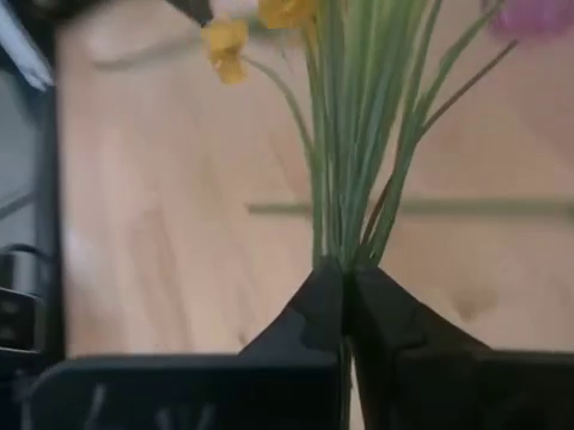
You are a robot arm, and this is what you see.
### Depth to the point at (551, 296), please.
about 7.0 inches

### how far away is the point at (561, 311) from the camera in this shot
about 6.8 inches

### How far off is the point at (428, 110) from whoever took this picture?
about 9.8 inches

